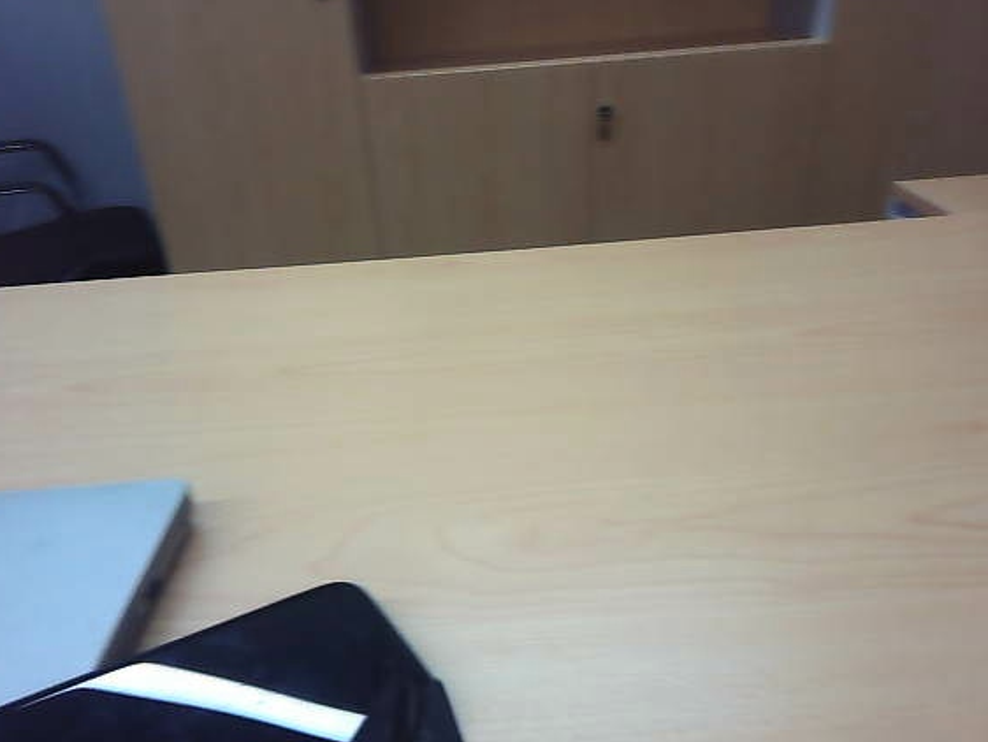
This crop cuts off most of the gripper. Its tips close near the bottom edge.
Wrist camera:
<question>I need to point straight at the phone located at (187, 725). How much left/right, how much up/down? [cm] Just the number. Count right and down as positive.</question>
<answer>-9.0, +13.8</answer>
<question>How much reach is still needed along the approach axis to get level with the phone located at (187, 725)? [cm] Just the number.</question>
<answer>10.0</answer>
